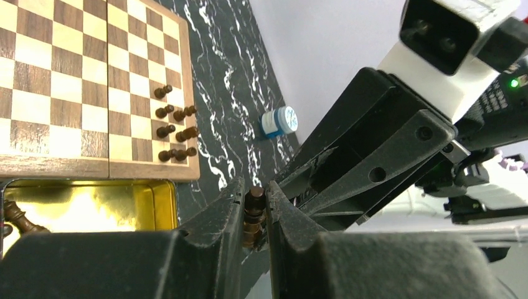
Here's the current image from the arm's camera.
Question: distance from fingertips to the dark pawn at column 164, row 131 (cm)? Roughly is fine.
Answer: Around 26 centimetres.

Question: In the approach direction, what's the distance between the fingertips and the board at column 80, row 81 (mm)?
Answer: Around 175 millimetres.

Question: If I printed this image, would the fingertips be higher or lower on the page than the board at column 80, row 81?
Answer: Lower.

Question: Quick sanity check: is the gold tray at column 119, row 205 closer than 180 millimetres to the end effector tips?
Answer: Nope.

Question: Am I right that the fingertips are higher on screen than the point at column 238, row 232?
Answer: Yep.

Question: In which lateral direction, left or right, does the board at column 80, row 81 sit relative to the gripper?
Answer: Left.

